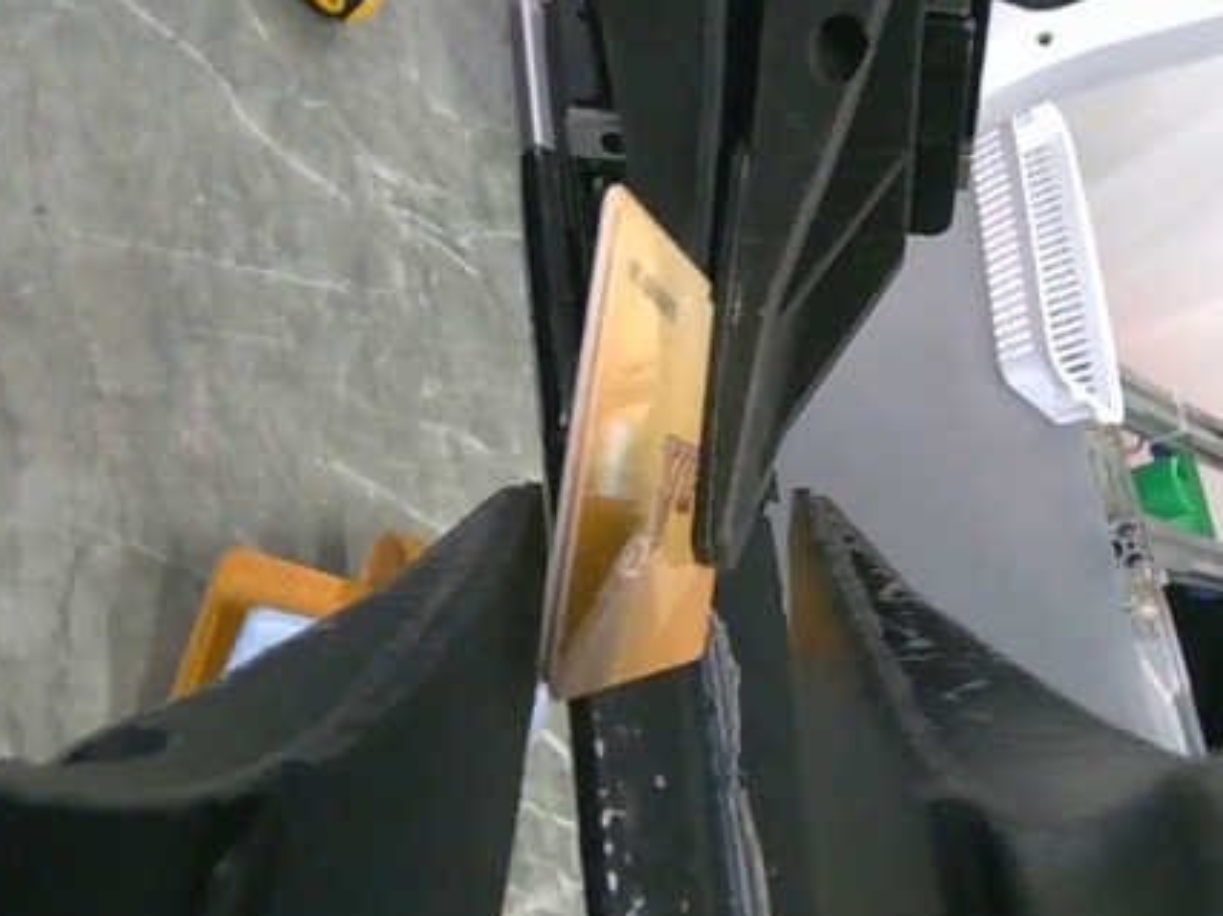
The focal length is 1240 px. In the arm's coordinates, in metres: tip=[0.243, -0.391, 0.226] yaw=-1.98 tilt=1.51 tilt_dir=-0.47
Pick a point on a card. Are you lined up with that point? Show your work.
Card: at (630, 578)
Spot straight below the gripper: (646, 522)
Gap right in the picture ≈ 0.001 m
Gap up in the picture ≈ -0.006 m
Picture right, in the arm's axes = (cos(yaw), sin(yaw)) = (cos(-1.98), sin(-1.98)) = (-0.398, -0.917)
Picture up, in the arm's axes = (-sin(yaw), cos(yaw)) = (0.917, -0.398)
Move = gap right × picture right + gap up × picture up = 0.001 × (-0.398, -0.917) + (-0.006) × (0.917, -0.398) = (-0.006, 0.001) m
New position = tip + move = (0.243, -0.391) + (-0.006, 0.001) = (0.237, -0.390) m
Length of the move = √((-0.006)² + 0.001²) = 0.006 m
Lined up (within 0.02 m)? 0.006 < 0.02, so yes
